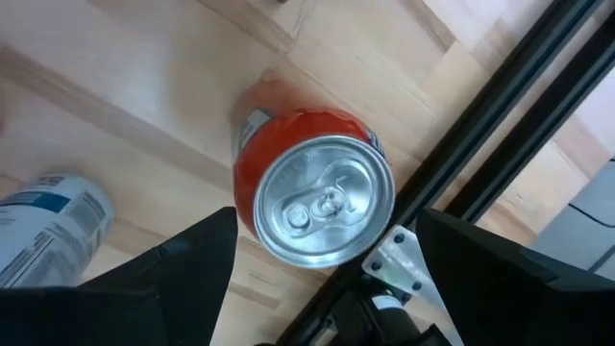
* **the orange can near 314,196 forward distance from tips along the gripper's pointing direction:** 0.006 meters
